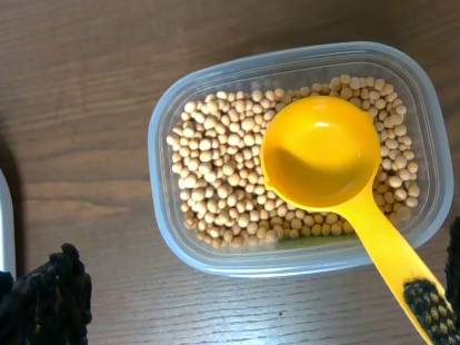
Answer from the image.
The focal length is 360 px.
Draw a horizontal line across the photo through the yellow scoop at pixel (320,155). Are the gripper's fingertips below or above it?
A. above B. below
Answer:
B
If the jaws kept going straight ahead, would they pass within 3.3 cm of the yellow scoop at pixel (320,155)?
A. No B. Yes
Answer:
A
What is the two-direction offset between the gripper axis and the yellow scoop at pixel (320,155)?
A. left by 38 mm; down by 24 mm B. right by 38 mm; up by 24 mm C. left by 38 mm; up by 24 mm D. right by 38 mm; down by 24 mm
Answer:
D
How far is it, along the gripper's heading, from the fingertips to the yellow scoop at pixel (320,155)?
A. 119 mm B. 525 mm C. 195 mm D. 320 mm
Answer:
A
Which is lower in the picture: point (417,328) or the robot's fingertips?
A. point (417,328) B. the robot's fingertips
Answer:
A
